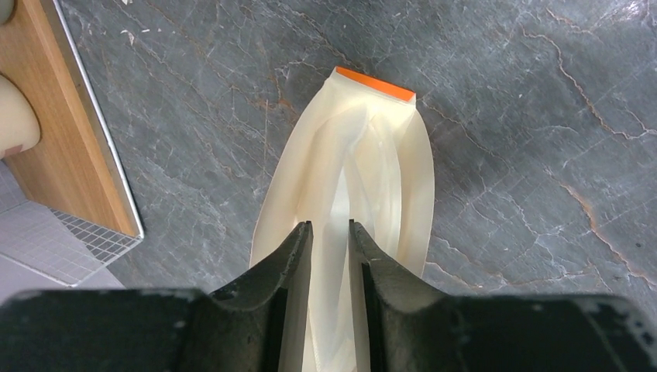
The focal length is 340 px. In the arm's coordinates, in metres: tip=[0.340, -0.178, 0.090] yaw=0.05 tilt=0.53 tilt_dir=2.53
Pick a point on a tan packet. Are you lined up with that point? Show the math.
Tan packet: pixel (372, 155)
Going straight down, the gripper lands at: (353, 196)
Gap right in the image ≈ 0.000 m
Gap up in the image ≈ 0.011 m
Image right, in the arm's axes = (cos(yaw), sin(yaw)) = (cos(0.05), sin(0.05)) = (0.999, 0.050)
Image up, in the arm's axes = (-sin(yaw), cos(yaw)) = (-0.050, 0.999)
Move = gap right × image right + gap up × image up = 0.000 × (0.999, 0.050) + 0.011 × (-0.050, 0.999) = (-0.001, 0.011) m
Target = tip + move = (0.340, -0.178) + (-0.001, 0.011) = (0.339, -0.167) m
Distance to move = √((-0.001)² + 0.011²) = 0.011 m
Lined up (within 0.02 m)? 0.011 < 0.02, so yes
